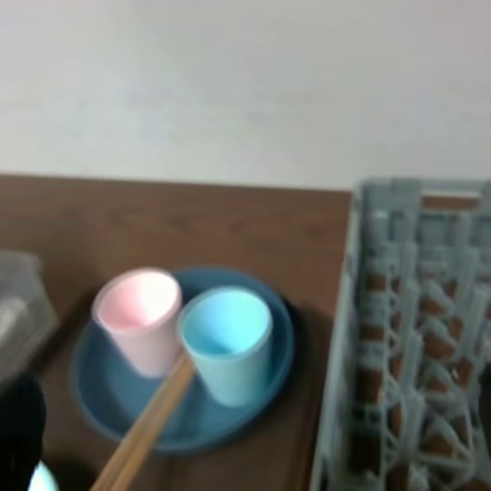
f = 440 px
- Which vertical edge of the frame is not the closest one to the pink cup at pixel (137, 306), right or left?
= right
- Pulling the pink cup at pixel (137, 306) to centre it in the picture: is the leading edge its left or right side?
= right
